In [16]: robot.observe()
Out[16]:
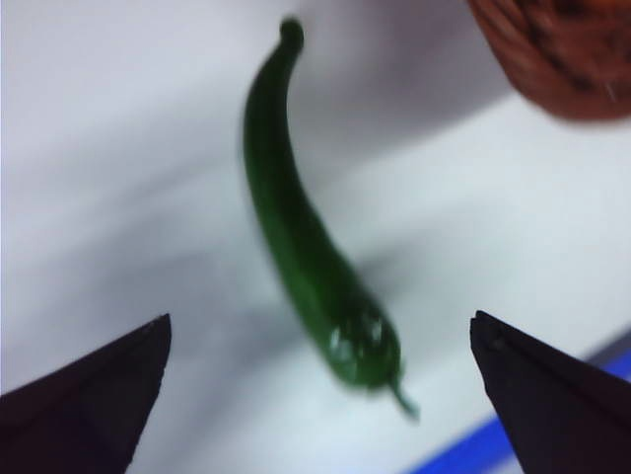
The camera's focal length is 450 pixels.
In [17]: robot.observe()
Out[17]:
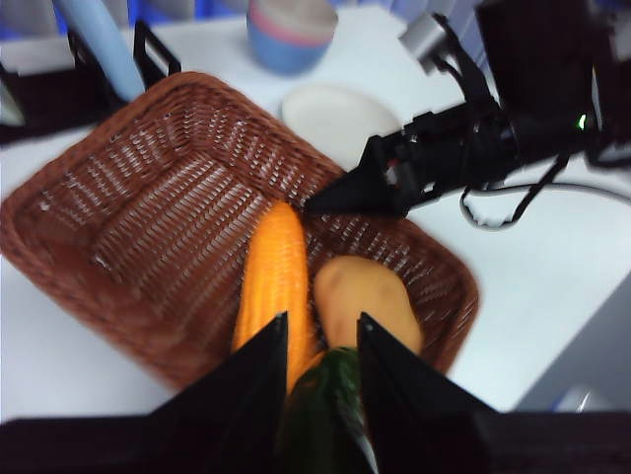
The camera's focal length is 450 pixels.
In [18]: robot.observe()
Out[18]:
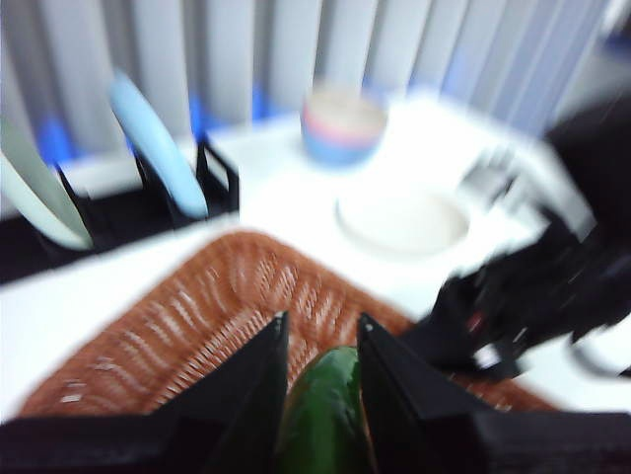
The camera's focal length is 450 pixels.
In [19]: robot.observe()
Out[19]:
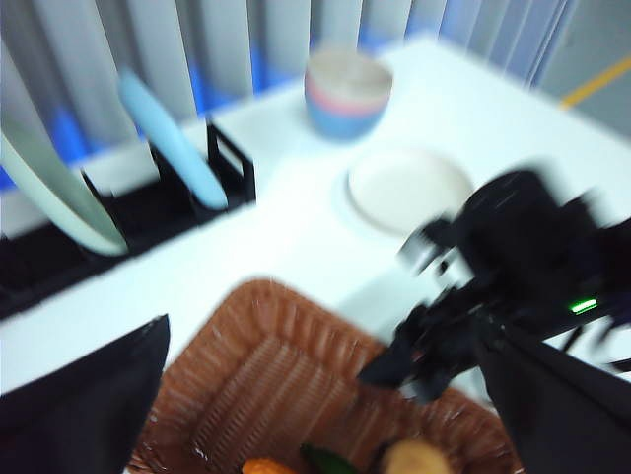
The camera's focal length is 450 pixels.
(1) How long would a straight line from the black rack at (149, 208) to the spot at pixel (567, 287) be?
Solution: about 54.3cm
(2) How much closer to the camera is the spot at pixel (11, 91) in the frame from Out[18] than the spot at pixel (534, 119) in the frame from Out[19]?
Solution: 29.8cm
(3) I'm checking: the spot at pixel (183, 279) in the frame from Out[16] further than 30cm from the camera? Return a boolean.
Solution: false
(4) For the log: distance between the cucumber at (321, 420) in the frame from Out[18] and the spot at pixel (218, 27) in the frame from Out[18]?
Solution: about 77.4cm
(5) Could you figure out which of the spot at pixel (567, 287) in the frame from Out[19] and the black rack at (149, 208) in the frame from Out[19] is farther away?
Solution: the black rack at (149, 208) in the frame from Out[19]
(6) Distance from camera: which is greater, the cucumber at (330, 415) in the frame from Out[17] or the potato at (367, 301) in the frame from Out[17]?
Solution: the potato
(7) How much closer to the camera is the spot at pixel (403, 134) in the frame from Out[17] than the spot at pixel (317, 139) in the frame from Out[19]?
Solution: 51.0cm
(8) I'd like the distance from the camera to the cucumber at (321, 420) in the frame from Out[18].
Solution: about 10.6cm
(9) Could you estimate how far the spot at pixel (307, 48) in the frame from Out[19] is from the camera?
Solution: about 92.2cm
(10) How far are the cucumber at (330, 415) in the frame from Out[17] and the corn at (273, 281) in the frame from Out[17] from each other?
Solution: about 23.0cm
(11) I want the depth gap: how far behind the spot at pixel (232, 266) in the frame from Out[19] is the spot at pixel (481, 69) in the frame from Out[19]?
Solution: about 42.2cm
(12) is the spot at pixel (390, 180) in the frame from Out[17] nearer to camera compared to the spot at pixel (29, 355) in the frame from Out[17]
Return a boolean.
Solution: true
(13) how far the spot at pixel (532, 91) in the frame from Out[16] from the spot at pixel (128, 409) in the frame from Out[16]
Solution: about 14.4cm
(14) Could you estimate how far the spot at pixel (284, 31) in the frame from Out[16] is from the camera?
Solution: about 21.3cm
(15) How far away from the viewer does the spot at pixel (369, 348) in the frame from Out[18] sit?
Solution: about 10.8cm
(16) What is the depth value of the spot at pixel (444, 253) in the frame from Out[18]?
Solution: about 64.2cm
